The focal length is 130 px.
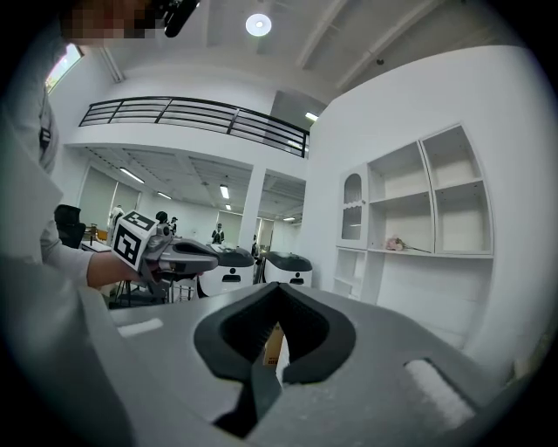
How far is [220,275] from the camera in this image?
1022 mm

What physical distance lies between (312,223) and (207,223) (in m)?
4.880

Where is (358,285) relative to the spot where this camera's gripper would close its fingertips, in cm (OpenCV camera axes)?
(60.2, 43.3, 74.5)

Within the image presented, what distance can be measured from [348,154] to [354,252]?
108.4 centimetres

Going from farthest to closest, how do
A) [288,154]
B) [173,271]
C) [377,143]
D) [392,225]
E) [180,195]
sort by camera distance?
[180,195]
[288,154]
[377,143]
[392,225]
[173,271]

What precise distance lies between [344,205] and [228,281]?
117.5 centimetres

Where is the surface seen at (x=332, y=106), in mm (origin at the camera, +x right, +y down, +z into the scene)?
(885, -1915, 1715)

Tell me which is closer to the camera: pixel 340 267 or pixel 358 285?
pixel 358 285

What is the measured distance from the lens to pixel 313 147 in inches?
86.23

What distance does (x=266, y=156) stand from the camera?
80.98 inches

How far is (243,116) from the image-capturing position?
2173 millimetres

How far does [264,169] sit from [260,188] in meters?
0.322

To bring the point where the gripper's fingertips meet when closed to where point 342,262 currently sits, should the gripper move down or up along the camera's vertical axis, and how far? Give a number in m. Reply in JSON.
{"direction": "down", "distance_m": 0.292}

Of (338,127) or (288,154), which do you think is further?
(288,154)

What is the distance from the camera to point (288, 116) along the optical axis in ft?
11.429

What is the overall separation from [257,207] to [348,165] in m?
1.338

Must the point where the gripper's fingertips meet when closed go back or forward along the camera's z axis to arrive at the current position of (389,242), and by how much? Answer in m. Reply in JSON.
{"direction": "forward", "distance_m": 0.559}

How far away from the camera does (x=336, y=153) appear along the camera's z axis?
152.0 centimetres

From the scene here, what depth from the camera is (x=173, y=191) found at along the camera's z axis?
14.630ft

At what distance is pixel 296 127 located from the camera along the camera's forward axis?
2.493m

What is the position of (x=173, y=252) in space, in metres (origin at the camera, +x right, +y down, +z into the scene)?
(-0.195, 0.059, 0.200)

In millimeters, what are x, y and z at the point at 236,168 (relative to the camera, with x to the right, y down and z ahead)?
(-913, -1096, 2632)

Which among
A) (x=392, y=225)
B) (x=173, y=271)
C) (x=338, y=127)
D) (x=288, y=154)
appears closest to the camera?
(x=173, y=271)

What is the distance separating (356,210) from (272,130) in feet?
7.912

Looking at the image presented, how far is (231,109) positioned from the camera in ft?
6.842

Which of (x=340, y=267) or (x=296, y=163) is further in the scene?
(x=296, y=163)

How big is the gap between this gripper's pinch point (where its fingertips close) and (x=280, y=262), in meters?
1.254
